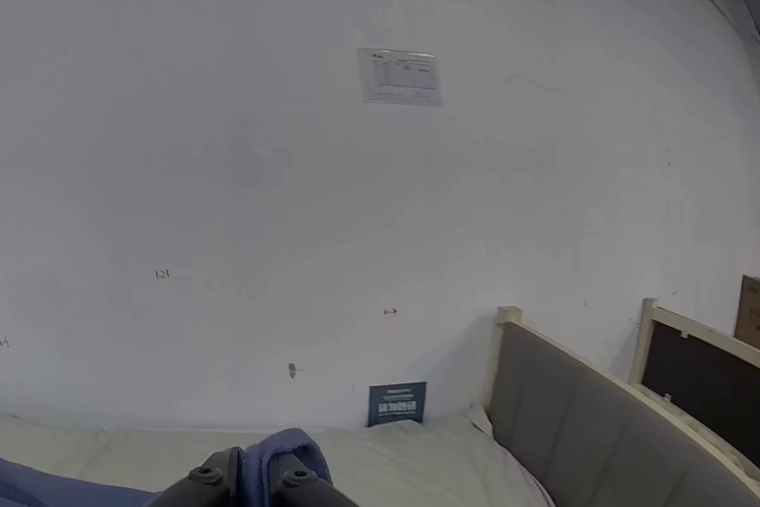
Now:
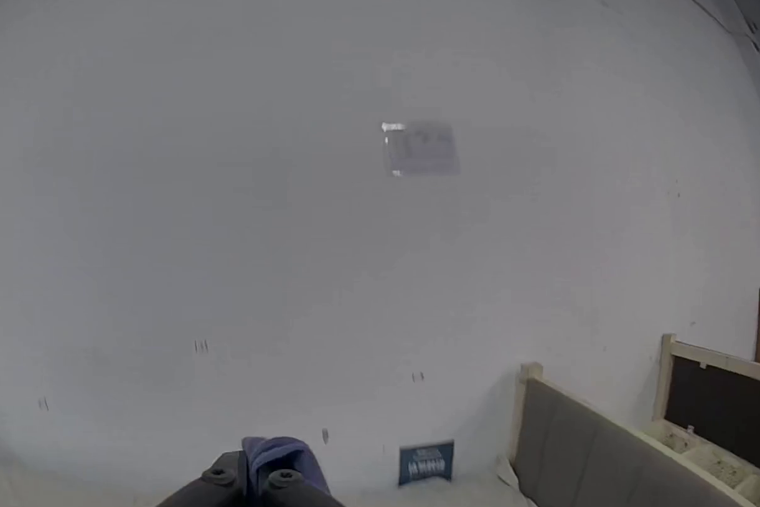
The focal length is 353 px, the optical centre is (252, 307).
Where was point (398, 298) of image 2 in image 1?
[371, 227]
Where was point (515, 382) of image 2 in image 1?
[492, 324]
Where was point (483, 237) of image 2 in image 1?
[464, 172]
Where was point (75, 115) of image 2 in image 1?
[37, 42]
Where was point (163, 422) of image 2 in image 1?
[124, 356]
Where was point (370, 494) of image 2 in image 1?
[339, 434]
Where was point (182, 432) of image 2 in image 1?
[144, 367]
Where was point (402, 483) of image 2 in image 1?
[372, 423]
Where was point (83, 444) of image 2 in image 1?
[44, 383]
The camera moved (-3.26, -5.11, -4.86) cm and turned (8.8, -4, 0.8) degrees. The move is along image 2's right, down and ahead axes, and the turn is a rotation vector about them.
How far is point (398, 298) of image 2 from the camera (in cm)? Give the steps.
Same point in image 1: (371, 227)
Lens distortion: too large to triangulate
Depth by eye: about 91.1 cm
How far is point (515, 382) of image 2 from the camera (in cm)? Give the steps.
Same point in image 1: (492, 324)
Lens distortion: too large to triangulate
Depth by eye: about 86.6 cm
